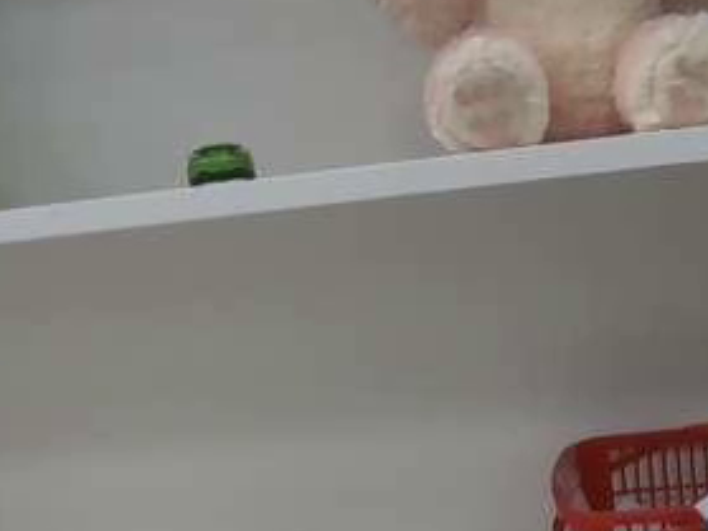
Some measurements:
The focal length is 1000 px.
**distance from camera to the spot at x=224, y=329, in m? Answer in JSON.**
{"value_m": 0.842}

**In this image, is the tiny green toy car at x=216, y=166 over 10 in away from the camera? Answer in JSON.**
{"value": true}

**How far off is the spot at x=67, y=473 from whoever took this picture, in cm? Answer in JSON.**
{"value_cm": 89.1}

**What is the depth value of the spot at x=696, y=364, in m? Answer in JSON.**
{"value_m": 0.755}

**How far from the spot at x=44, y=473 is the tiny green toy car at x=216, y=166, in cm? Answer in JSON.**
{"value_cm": 41.0}

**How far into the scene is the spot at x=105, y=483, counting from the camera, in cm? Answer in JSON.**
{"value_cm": 88.4}

